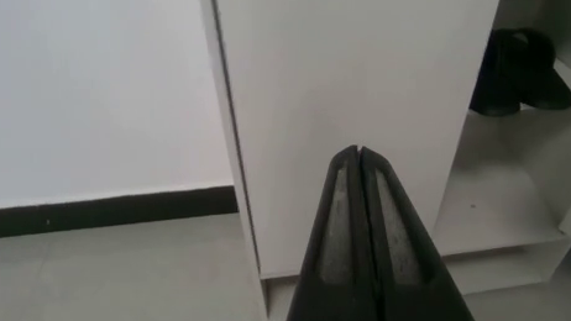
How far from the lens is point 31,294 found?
2.387ft

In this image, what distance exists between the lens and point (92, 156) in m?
0.728

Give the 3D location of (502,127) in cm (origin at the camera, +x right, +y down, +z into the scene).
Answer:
(42.2, -6.4, 75.3)

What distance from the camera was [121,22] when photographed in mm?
591

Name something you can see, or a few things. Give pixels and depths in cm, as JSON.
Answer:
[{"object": "floor", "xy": [93, 296], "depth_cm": 71.7}]

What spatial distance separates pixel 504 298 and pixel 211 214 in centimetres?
57.1

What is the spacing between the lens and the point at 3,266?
2.528ft

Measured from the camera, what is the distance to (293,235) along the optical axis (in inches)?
19.05

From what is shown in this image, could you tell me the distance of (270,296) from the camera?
2.159ft

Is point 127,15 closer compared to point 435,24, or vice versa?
point 435,24

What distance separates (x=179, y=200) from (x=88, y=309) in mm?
236

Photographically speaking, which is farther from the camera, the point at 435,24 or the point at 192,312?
the point at 192,312

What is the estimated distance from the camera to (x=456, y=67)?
0.369 metres

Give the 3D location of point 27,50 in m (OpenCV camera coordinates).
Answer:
(-0.355, -0.153, 0.605)

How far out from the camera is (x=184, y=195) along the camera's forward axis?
795 millimetres

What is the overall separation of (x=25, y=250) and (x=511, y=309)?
0.882 m

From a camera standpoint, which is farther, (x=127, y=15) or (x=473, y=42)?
(x=127, y=15)

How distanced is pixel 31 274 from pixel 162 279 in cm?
23.4
